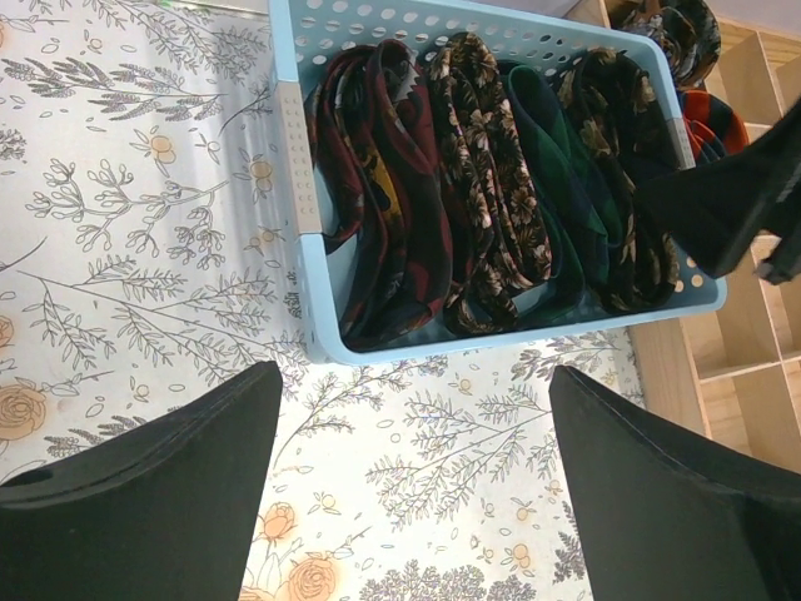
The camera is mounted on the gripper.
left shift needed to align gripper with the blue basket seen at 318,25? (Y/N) Y
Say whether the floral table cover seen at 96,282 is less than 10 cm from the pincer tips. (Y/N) N
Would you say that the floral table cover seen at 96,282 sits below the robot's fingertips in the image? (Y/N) N
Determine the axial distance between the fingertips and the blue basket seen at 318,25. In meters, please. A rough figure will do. 0.25 m
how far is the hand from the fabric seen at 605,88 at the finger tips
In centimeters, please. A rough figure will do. 33 cm
